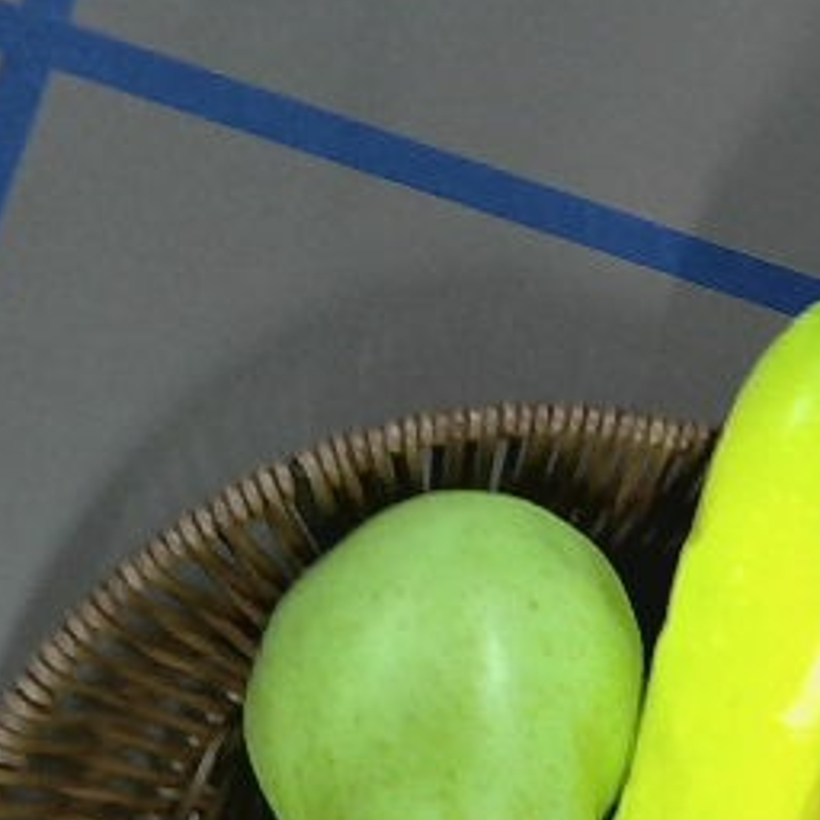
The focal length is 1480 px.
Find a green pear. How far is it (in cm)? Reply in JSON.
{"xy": [446, 677], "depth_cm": 24.6}
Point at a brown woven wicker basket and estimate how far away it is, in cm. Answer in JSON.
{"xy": [107, 789], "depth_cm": 28.9}
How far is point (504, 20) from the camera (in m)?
0.321
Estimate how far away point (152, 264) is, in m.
0.307
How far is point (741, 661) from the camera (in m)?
0.257
